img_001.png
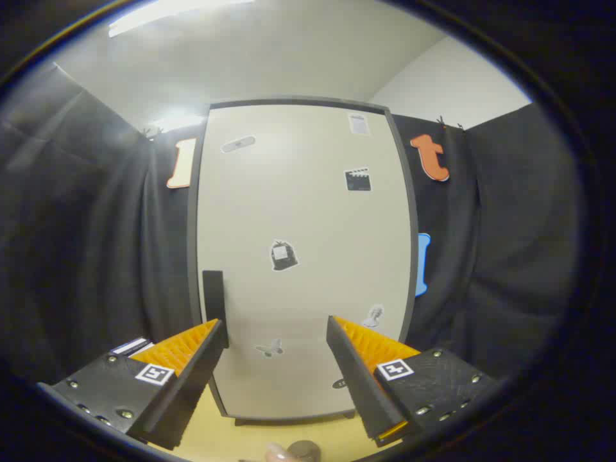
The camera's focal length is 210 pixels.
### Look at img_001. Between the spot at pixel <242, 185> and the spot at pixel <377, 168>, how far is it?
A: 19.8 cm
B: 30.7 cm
A

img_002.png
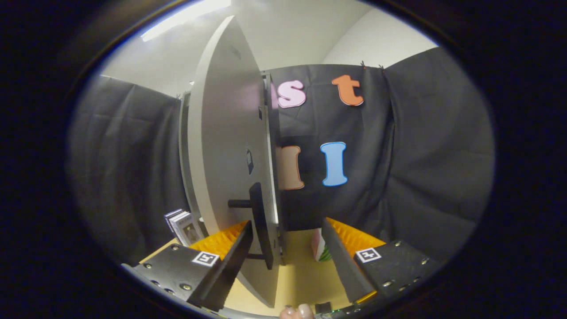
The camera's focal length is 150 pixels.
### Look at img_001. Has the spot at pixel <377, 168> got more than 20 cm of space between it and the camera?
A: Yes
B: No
A

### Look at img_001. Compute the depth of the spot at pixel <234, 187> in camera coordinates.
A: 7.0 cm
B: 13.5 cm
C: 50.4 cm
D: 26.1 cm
D

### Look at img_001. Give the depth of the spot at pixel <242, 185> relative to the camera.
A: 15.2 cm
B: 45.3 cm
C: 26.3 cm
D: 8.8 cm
C

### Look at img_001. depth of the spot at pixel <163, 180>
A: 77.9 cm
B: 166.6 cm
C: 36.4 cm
A

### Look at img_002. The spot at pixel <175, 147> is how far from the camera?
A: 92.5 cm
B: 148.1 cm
A

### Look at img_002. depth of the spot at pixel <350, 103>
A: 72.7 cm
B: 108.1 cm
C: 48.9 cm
A

